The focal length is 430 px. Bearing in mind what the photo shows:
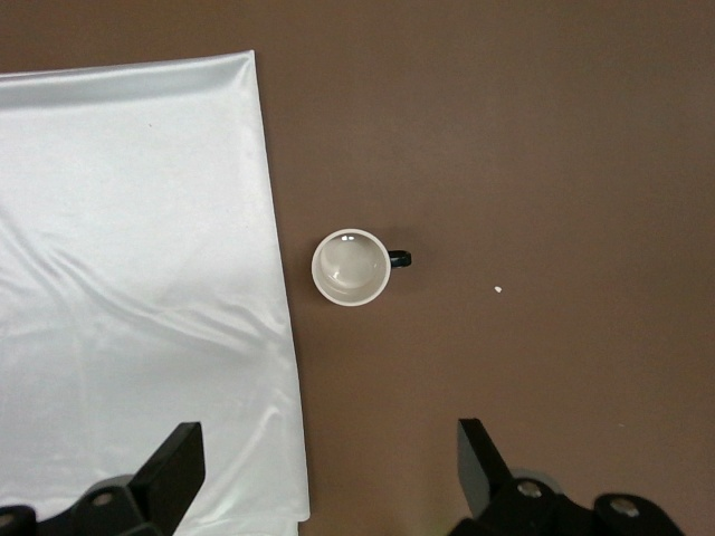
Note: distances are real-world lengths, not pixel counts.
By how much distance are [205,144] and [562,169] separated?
492mm

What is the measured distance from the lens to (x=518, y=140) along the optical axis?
0.59 meters

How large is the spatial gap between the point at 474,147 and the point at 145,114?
1.455 feet

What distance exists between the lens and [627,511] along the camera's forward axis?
0.09m

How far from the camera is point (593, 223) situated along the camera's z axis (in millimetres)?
614

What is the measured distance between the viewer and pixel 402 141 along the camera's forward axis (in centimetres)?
58.8

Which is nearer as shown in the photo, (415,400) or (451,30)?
(451,30)

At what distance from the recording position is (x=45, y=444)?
2.061 ft

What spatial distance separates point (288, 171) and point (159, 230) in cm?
19.6

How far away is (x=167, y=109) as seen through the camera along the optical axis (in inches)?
22.42

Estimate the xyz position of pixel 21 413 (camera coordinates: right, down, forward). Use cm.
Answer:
(-49.0, 20.8, 62.0)

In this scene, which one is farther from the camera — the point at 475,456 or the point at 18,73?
the point at 18,73

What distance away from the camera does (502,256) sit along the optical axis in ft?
2.02

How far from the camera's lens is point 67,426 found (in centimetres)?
62.5

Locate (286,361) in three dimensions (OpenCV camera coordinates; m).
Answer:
(-0.106, 0.132, 0.624)

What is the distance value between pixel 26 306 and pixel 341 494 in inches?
20.88
